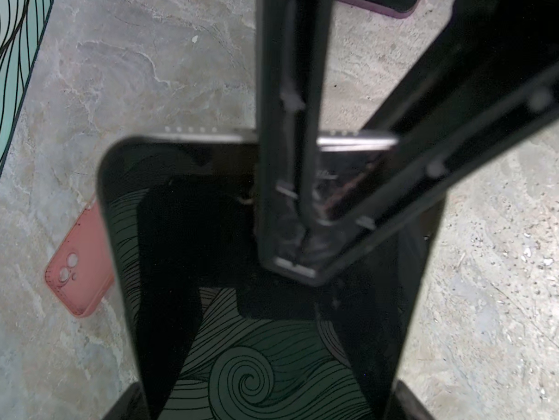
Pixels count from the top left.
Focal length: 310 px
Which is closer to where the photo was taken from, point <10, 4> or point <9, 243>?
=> point <9, 243>
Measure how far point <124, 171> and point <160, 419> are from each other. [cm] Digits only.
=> 6.2
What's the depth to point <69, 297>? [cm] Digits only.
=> 32.2
